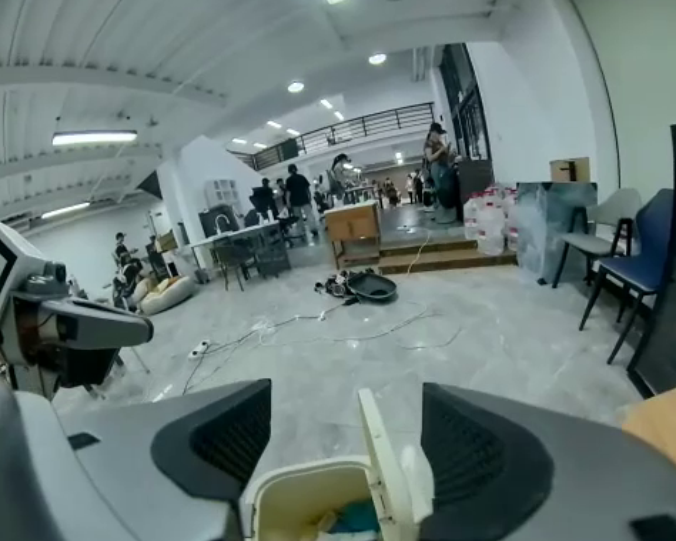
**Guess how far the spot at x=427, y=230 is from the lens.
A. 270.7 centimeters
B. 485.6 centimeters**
A. 270.7 centimeters

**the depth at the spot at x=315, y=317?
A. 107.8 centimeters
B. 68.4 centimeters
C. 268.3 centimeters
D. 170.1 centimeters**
D. 170.1 centimeters

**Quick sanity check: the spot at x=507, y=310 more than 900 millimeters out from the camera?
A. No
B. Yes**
B. Yes

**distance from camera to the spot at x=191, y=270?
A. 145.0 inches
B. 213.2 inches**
A. 145.0 inches

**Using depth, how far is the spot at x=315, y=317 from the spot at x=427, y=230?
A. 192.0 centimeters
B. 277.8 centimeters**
A. 192.0 centimeters

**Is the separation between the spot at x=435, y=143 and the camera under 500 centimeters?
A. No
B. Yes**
B. Yes

